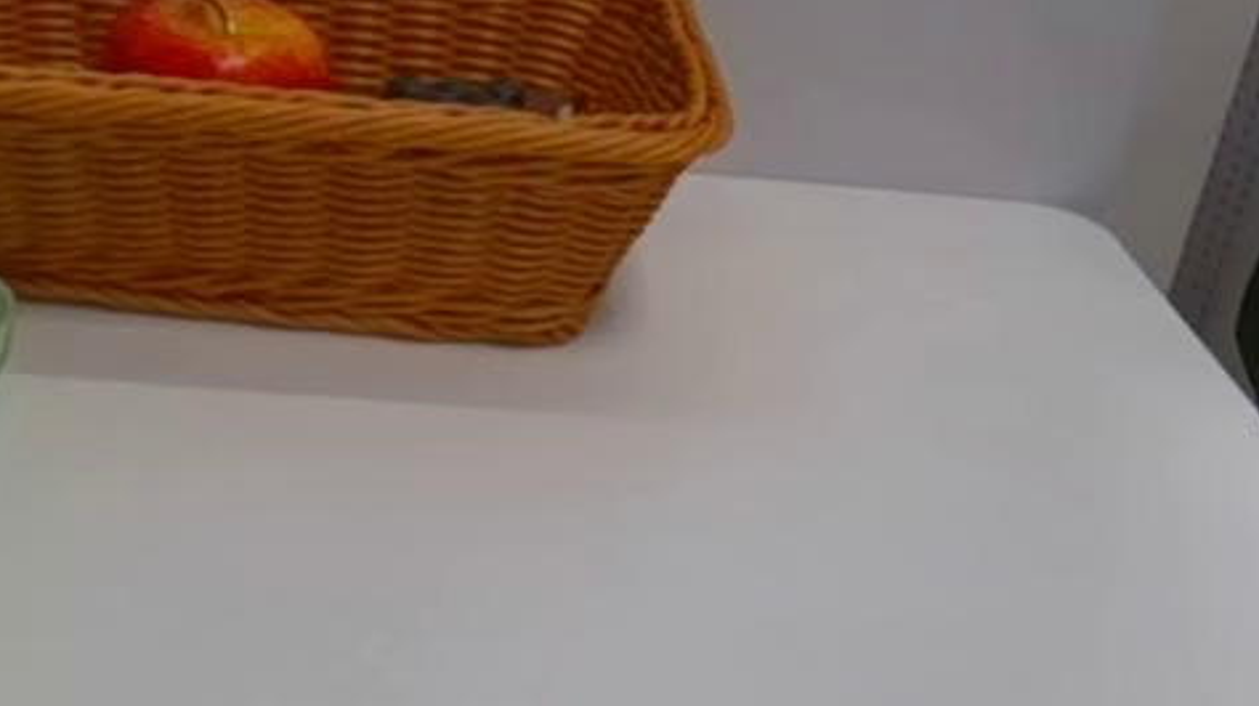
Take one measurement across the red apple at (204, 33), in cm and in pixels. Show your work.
Real size ≈ 6.7 cm
Opposite edges: (114, 24), (323, 46)
Size in the image = √((323 - 114)² + (46 - 24)²) = 210 px
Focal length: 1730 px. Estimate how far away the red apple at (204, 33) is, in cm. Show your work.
Depth = focal length · real size / size in the image = 1730 · 6.7 / 210 = 55.2 cm
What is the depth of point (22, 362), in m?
0.514
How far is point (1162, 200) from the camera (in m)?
0.729
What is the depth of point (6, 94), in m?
0.480
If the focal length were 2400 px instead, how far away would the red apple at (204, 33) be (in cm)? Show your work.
Depth = focal length · real size / size in the image = 2400 · 6.7 / 210 = 76.6 cm
